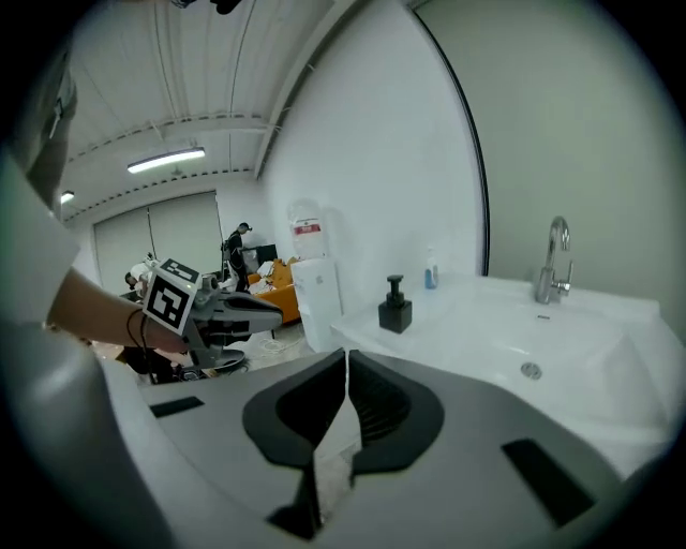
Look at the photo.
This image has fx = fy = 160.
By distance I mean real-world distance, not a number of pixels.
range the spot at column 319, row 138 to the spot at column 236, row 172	3.42 m
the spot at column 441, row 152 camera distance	0.51 m
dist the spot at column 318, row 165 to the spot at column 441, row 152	1.04 m
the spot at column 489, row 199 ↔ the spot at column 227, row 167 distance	4.48 m
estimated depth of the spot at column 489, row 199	0.51 m
